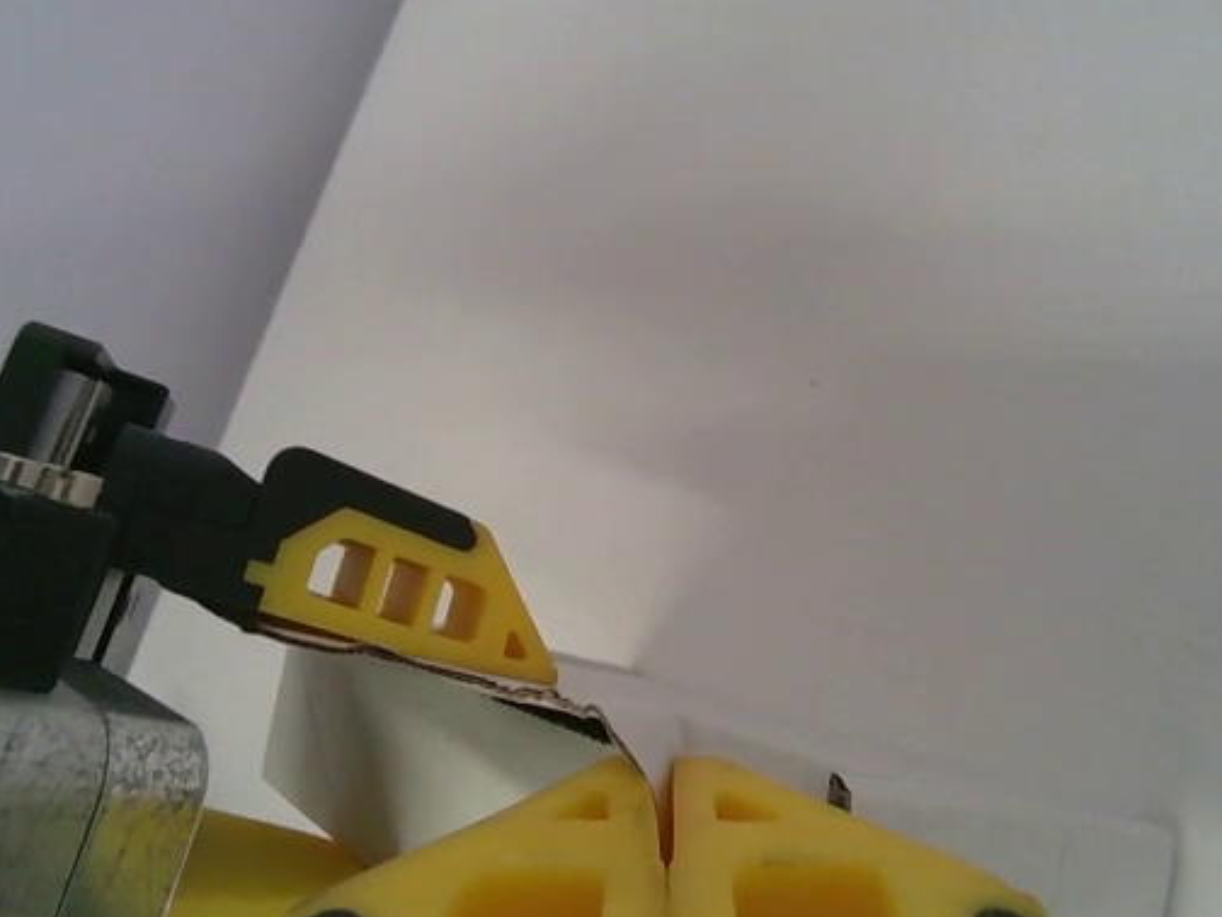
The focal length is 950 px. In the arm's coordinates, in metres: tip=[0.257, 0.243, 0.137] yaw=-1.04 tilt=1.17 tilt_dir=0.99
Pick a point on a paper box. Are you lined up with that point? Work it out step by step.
Paper box: at (377, 753)
Where the gripper would land if lowered vertically: (1084, 857)
Gap right in the picture ≈ -0.089 m
Gap up in the picture ≈ 0.019 m
Picture right, in the arm's axes = (cos(yaw), sin(yaw)) = (cos(-1.04), sin(-1.04)) = (0.506, -0.862)
Picture up, in the arm's axes = (-sin(yaw), cos(yaw)) = (0.862, 0.506)
Move = gap right · picture right + gap up · picture up = -0.089 · (0.506, -0.862) + 0.019 · (0.862, 0.506) = (-0.029, 0.086) m
Target = tip + move = (0.257, 0.243) + (-0.029, 0.086) = (0.228, 0.329) m
Length of the move = √((-0.029)² + 0.086²) = 0.091 m
Lined up (within 0.02 m)? 0.091 ≥ 0.02, so no
